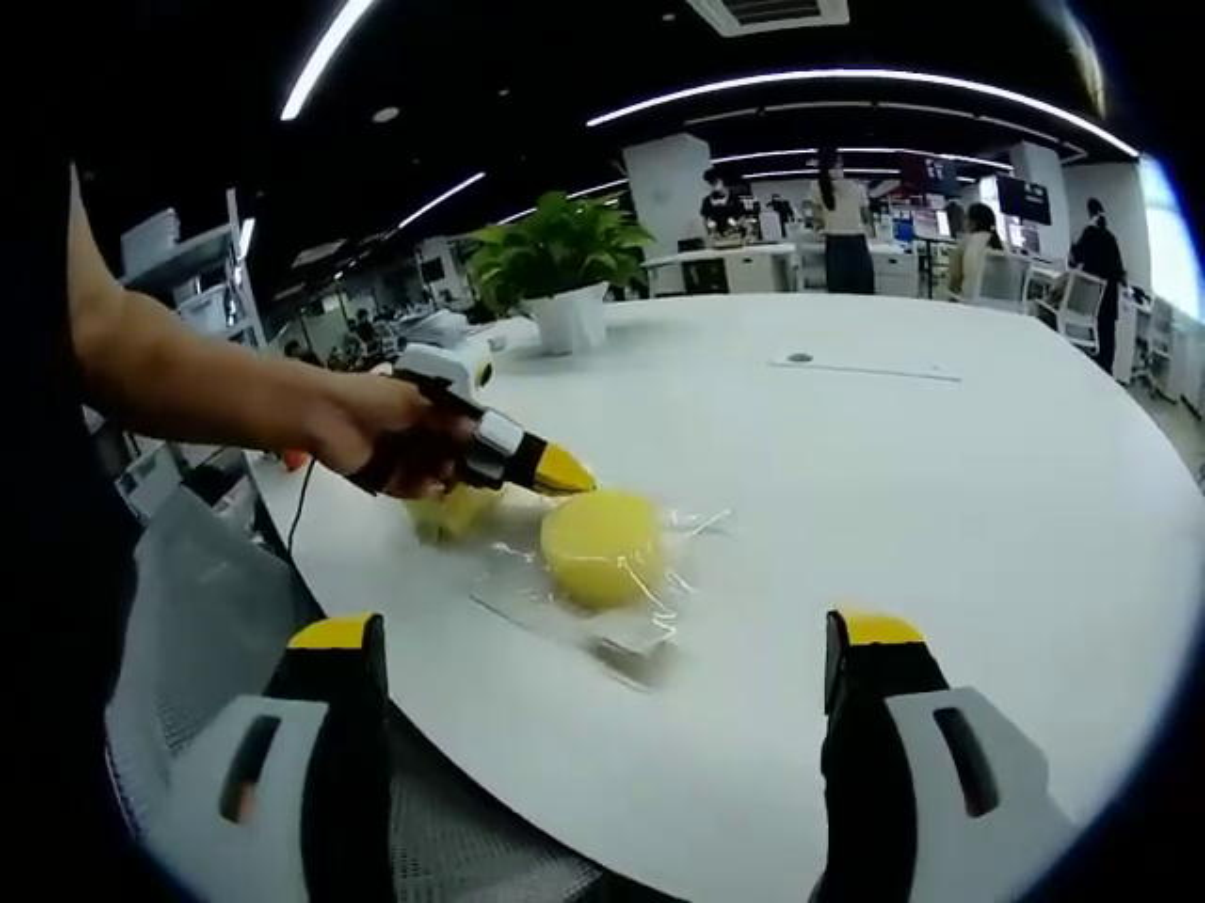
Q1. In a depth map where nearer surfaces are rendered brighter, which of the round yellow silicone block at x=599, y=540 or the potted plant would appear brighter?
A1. the round yellow silicone block

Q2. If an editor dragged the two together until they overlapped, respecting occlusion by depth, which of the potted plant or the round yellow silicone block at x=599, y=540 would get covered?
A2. the potted plant

